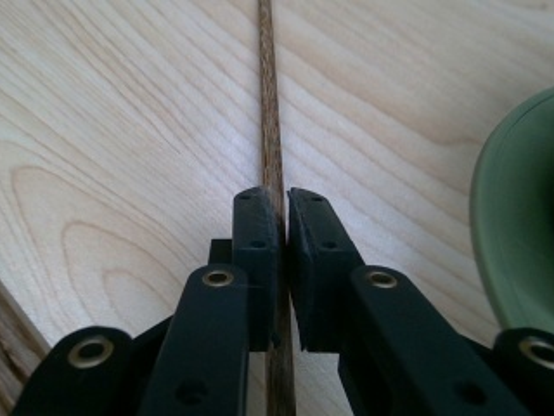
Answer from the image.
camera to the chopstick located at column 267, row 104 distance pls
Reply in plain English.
The image puts the chopstick located at column 267, row 104 at a depth of 145 millimetres.
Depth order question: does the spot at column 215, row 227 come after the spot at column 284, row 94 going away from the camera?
No
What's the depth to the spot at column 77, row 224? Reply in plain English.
The spot at column 77, row 224 has a depth from the camera of 117 millimetres.
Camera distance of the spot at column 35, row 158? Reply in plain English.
Seen from the camera, the spot at column 35, row 158 lies at a depth of 125 millimetres.
